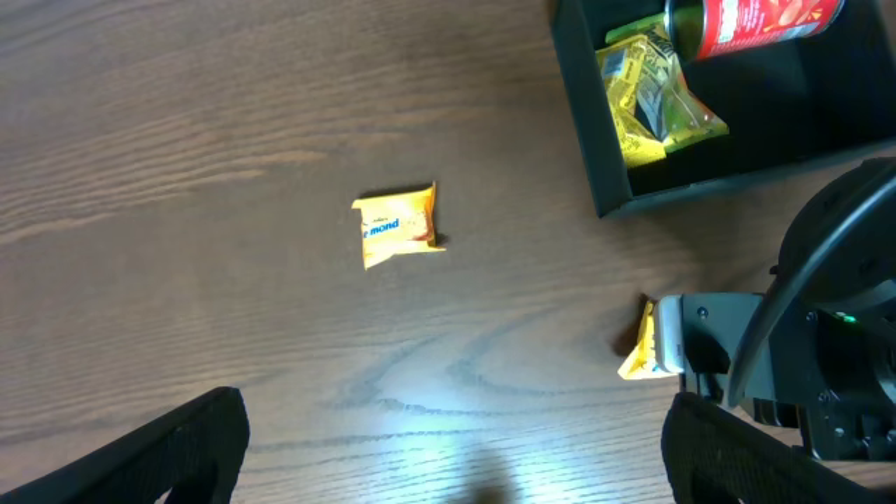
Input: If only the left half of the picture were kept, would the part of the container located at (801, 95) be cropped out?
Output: yes
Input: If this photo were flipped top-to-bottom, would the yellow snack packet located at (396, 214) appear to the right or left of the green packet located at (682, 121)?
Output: left
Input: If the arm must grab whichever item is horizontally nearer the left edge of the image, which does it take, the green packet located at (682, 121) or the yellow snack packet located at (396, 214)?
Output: the yellow snack packet
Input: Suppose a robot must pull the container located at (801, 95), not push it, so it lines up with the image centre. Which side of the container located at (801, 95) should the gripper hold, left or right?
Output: left
